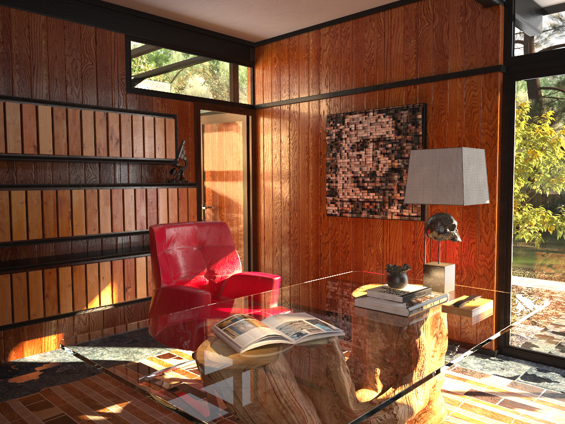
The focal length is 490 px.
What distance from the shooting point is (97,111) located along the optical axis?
3.39 m

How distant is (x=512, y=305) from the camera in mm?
2256

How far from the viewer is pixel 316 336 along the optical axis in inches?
69.9

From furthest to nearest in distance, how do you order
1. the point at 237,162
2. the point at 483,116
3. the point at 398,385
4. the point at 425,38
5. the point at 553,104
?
1. the point at 237,162
2. the point at 425,38
3. the point at 483,116
4. the point at 553,104
5. the point at 398,385

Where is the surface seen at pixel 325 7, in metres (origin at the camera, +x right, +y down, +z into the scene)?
(0.34, -1.61, 3.86)

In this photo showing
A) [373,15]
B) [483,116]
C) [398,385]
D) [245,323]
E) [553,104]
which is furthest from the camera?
[373,15]

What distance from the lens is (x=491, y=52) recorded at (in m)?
3.28

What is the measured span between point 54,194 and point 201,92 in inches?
68.5

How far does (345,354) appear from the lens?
1.63 m

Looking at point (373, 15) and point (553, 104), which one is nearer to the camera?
point (553, 104)

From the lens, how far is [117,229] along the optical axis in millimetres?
3532

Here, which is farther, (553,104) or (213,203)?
(213,203)

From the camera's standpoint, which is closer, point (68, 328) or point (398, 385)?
point (398, 385)

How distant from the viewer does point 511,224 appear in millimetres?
3321

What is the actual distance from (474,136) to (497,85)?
1.18 ft

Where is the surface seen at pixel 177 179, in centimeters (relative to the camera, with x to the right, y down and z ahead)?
(-91, -29, 426)

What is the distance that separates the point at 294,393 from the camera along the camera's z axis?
1.33 meters

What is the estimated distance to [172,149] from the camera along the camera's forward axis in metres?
3.84

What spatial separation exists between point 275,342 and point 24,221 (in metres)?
2.15

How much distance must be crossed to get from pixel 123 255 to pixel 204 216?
1744 mm

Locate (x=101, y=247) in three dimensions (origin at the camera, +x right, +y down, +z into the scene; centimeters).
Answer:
(-140, 27, 378)

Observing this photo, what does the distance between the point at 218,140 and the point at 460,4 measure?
266cm

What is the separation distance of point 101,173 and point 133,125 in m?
0.48
